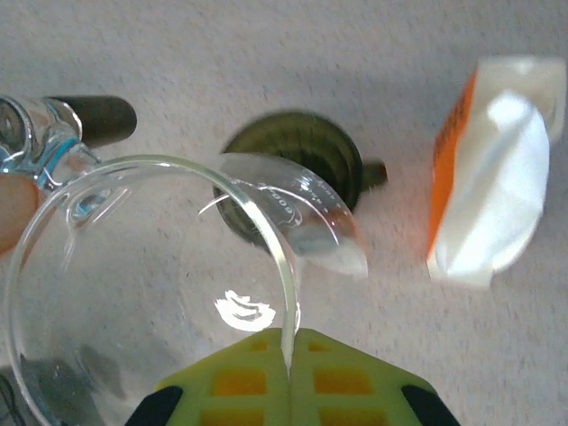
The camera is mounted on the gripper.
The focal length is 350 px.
- more remote of point x=483, y=71 and point x=368, y=214: point x=368, y=214
- more remote of point x=57, y=128 and point x=463, y=59: point x=463, y=59
- more remote of point x=410, y=17 and point x=456, y=119: point x=410, y=17
- real distance point x=483, y=71 to point x=368, y=214: 142 mm
